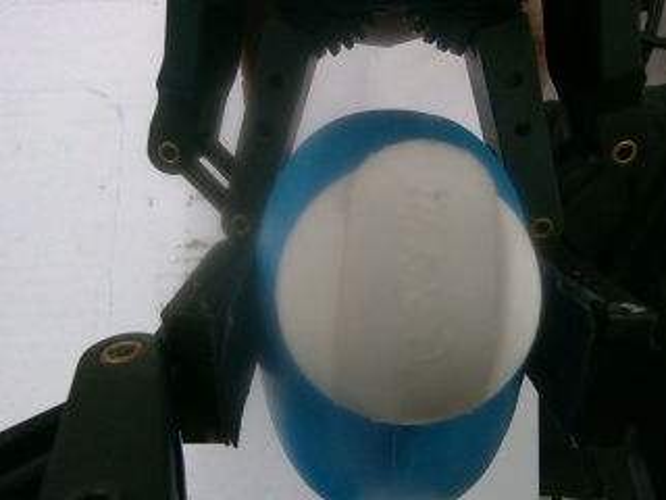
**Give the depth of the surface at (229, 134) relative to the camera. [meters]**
0.333 meters

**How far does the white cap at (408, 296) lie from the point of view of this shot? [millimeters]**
67 millimeters

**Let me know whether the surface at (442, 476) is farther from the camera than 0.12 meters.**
no

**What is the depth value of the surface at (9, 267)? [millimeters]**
335 millimeters

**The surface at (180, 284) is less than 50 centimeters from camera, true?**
yes

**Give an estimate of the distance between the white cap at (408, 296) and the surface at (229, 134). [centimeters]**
29.5 centimeters

